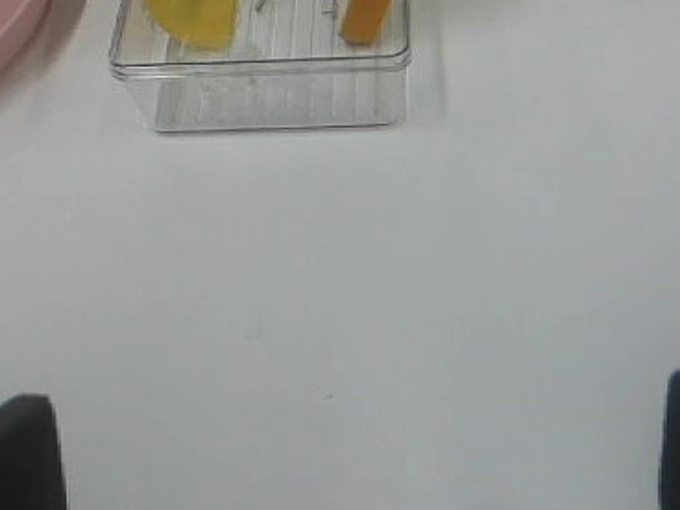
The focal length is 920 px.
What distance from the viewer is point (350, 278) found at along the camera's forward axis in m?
0.393

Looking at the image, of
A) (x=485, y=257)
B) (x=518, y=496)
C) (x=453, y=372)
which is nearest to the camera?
(x=518, y=496)

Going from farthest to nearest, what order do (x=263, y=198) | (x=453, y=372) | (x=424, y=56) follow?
(x=424, y=56), (x=263, y=198), (x=453, y=372)

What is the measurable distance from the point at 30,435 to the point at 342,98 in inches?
12.89

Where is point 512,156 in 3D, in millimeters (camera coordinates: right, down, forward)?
(79, -45, 420)

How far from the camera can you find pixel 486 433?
351mm

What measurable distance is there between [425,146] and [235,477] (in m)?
0.173

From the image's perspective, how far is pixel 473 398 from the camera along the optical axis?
359 mm

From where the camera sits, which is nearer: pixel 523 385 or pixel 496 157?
pixel 523 385

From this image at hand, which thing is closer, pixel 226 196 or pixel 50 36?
pixel 226 196

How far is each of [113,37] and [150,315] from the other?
125mm

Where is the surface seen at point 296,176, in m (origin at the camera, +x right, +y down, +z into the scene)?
(-0.020, -0.036, 0.424)

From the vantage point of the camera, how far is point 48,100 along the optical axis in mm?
462

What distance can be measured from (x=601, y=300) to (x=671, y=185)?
0.068 metres

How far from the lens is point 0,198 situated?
431 millimetres

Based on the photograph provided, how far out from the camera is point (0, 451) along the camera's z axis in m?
0.102

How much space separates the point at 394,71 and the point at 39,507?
0.312 metres

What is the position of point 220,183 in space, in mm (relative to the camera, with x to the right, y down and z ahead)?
(-55, -33, 426)

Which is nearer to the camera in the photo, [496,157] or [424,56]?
[496,157]

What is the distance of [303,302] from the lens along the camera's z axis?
388 millimetres

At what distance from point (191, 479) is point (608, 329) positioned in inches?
6.79

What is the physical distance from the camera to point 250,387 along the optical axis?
370 mm

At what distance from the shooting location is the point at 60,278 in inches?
15.95
